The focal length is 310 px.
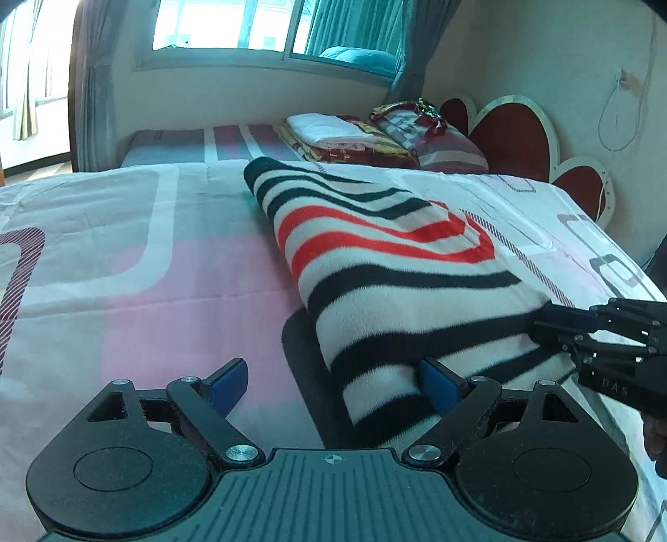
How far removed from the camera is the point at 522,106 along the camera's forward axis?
52.97 inches

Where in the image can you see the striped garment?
[396, 267]

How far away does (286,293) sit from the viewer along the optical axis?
22.4 cm

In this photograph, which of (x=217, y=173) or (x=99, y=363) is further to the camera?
(x=217, y=173)

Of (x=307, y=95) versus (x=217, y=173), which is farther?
(x=307, y=95)

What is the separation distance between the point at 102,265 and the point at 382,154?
1.288 metres

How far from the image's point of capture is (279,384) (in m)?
0.168

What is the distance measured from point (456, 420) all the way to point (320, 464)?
0.040m

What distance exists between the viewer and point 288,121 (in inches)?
56.94

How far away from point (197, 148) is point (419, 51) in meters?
1.548

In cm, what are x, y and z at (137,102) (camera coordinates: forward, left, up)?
(118.5, 104.5, 99.5)

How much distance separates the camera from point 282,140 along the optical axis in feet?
4.822

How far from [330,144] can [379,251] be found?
1.144 meters

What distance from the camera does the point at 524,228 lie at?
46.5 centimetres

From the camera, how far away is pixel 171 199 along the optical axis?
284 millimetres

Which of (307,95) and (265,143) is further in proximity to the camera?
(307,95)

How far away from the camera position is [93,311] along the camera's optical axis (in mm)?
162

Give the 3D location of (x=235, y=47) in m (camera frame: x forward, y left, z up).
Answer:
(1.263, 0.546, 1.330)
